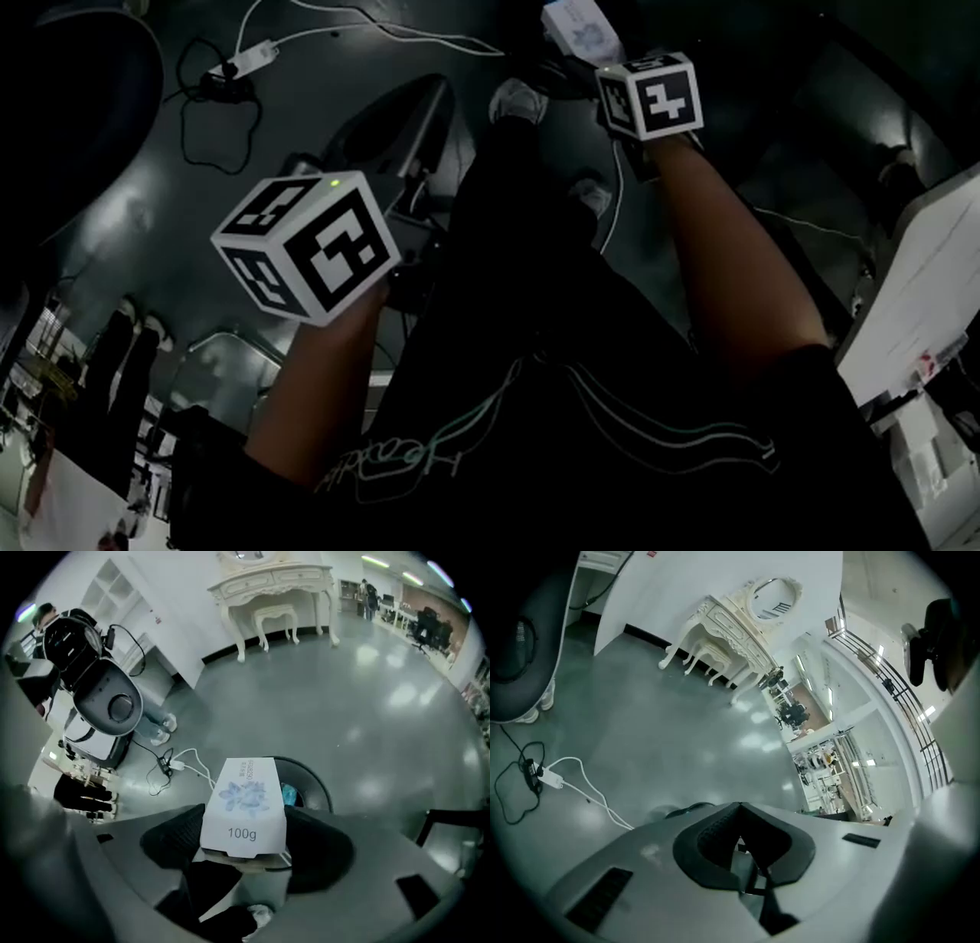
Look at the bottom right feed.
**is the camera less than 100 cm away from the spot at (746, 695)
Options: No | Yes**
No

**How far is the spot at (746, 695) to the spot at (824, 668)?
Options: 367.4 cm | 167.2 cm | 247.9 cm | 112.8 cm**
367.4 cm

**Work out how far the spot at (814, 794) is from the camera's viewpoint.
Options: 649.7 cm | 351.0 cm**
351.0 cm

